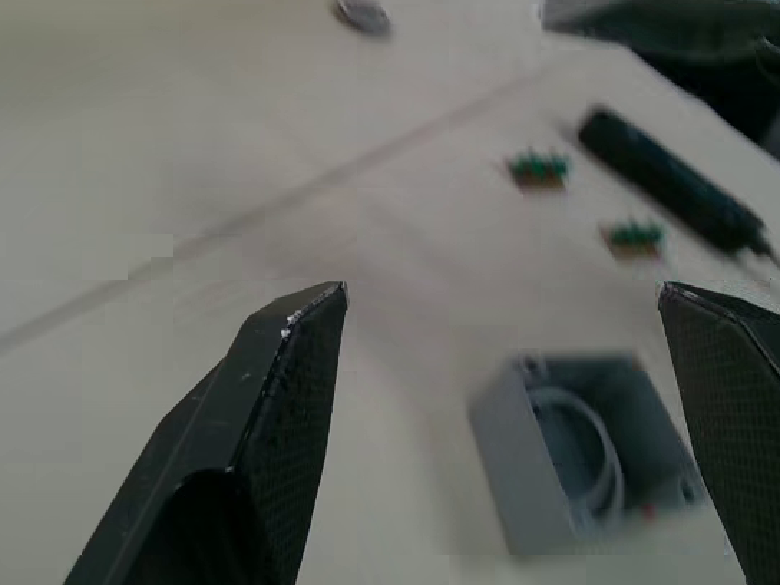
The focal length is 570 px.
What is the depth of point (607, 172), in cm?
47.6
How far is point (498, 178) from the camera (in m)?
0.406
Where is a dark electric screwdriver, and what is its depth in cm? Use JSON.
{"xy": [674, 187], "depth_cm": 43.8}
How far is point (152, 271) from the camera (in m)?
0.245
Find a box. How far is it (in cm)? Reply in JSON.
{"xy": [587, 465], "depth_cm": 24.2}
